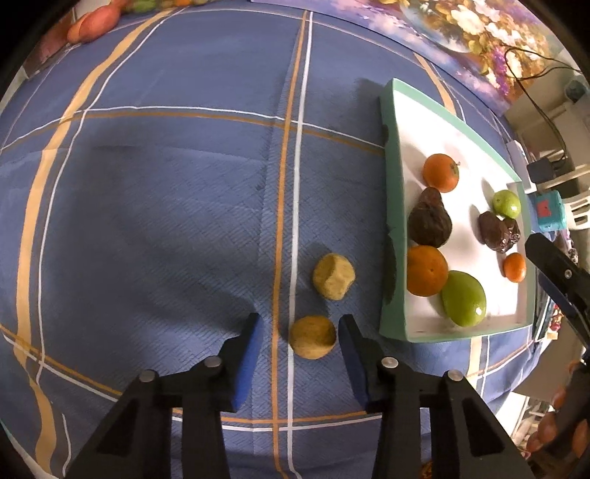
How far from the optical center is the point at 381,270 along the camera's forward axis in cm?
14.7

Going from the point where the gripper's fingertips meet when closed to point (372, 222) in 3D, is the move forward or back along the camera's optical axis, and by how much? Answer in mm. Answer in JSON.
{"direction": "forward", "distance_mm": 20}

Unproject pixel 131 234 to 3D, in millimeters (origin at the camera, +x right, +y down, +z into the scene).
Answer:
(-101, -15, 109)

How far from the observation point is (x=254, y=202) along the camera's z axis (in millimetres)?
131

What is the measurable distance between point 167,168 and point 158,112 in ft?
0.18

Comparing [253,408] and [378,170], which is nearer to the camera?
[253,408]

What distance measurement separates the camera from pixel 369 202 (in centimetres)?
15.2

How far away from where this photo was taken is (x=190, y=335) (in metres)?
0.11

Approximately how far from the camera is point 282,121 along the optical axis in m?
0.14

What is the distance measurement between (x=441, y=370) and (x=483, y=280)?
10.7 centimetres

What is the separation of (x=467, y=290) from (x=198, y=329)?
0.604 feet

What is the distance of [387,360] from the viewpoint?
0.08m

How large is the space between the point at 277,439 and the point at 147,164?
0.657ft

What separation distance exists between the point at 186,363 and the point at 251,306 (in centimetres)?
5.3

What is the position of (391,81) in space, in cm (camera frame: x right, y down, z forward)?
(8.5, -16.2, 14.7)

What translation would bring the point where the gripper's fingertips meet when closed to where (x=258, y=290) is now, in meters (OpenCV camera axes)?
(-0.022, -0.017, -0.005)

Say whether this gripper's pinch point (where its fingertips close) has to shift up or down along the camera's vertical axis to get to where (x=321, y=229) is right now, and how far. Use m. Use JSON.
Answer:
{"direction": "up", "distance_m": 0.053}

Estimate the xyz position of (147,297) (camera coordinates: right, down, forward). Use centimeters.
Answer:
(-8.6, 2.2, 10.8)

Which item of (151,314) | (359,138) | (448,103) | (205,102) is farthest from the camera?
(448,103)

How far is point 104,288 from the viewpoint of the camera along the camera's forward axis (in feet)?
0.33

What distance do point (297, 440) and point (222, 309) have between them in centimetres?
10.3

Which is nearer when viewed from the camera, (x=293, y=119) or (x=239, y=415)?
(x=239, y=415)

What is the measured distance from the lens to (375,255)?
5.82 inches

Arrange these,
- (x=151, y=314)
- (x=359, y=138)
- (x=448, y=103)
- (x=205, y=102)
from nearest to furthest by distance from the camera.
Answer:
1. (x=151, y=314)
2. (x=205, y=102)
3. (x=359, y=138)
4. (x=448, y=103)

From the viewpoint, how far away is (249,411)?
11.3cm

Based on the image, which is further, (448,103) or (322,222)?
(448,103)

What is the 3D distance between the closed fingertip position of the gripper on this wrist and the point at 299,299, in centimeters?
1.1
